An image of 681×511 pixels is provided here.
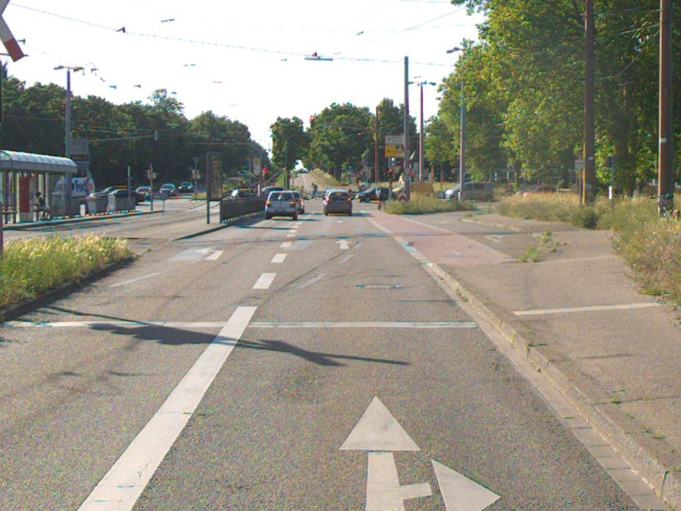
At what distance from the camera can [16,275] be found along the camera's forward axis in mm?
15890

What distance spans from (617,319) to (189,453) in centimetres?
640

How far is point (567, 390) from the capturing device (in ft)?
30.4

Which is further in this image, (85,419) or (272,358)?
(272,358)

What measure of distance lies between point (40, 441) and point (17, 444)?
0.46ft

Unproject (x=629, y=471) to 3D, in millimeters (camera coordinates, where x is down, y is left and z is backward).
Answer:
(1131, -1593, -6752)

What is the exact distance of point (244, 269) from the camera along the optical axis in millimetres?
22232

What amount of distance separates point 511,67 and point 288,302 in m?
40.1

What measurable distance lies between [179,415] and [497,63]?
47.1 metres

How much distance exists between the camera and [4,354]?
11301 millimetres

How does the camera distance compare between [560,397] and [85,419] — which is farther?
[560,397]

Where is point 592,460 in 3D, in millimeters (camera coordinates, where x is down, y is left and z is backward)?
(1110, -1434, -6997)

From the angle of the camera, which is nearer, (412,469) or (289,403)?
(412,469)

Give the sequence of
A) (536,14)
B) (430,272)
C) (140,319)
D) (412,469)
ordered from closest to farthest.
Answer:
(412,469), (140,319), (430,272), (536,14)

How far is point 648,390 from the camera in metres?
8.43

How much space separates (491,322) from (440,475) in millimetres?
7316

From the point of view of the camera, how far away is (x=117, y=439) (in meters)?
7.48

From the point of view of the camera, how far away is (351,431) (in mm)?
7687

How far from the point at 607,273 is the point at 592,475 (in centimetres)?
1179

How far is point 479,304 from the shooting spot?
15.8 metres

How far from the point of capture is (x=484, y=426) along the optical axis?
313 inches

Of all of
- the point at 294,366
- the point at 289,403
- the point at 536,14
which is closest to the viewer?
the point at 289,403

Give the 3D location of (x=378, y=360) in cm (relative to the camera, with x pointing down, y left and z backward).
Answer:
(88, -34, -1083)
